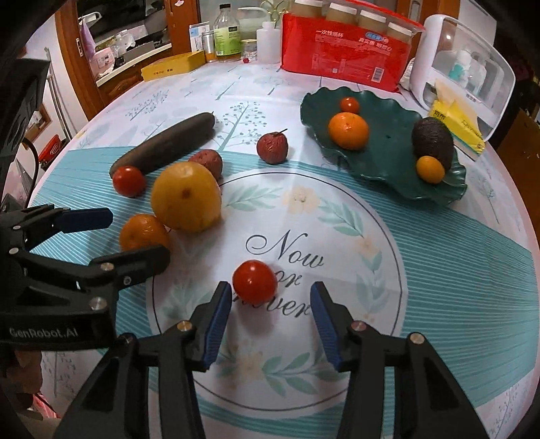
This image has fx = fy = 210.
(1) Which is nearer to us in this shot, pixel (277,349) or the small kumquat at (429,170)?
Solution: Pixel (277,349).
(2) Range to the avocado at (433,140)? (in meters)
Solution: 0.165 m.
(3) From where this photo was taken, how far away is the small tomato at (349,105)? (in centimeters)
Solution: 22.9 cm.
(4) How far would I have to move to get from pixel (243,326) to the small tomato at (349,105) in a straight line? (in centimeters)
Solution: 28.6 cm.
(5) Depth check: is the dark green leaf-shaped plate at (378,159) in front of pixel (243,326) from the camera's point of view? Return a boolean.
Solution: False
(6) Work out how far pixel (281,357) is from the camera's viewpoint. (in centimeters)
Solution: 11.2 cm.
